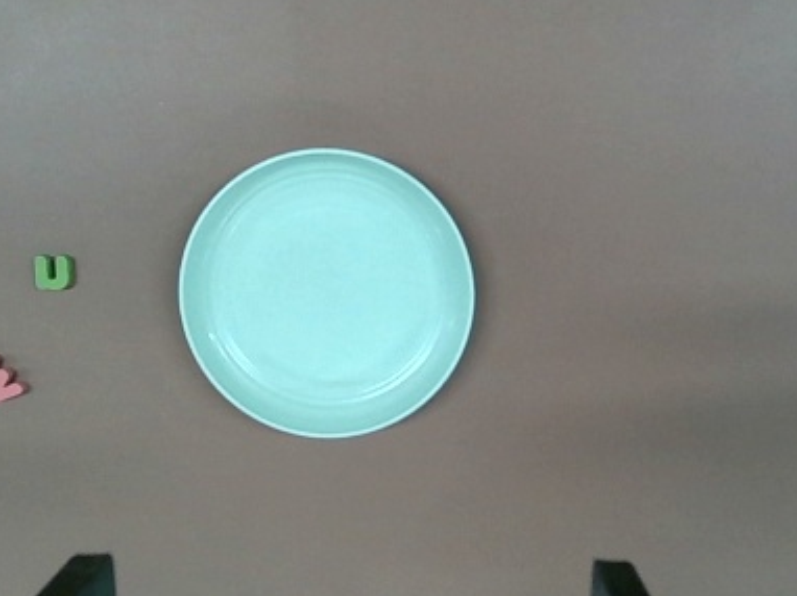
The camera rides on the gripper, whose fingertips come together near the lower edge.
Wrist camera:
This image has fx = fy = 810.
<question>Could you work out how far sideways the hand needs to shift to line up with the green plate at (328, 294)?</question>
<answer>Left by 4.5 cm.</answer>
<question>Would the green plate remain out ahead of the end effector after it moves 30 cm forward? Return a boolean.</question>
<answer>True</answer>
